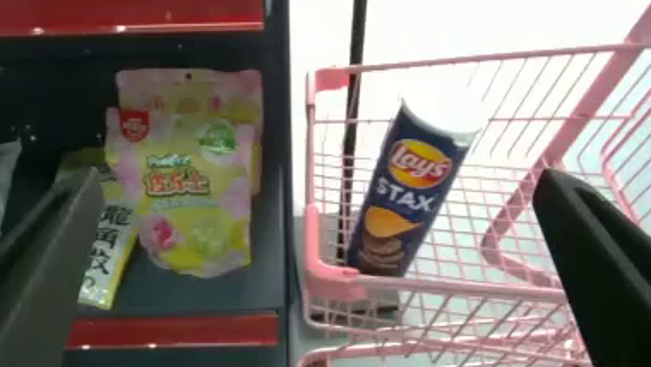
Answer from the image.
What's the straight distance from the point at [549, 24] over to the point at [108, 323]? Give it in centimeters.
=> approx. 228.9 centimetres
What's the straight distance from the point at [21, 110] over to the point at [113, 204]? Give it in centimeters.
=> approx. 20.8 centimetres
What's the straight distance from the point at [221, 318] over to the point at [208, 103]? Give it in centimeters.
=> approx. 26.0 centimetres
Depth reading at the point at [549, 24]? Give it in centimeters.
=> approx. 243.3 centimetres
How much distance separates the camera from the point at [221, 318]? Give it in centimeters.
=> approx. 66.1 centimetres
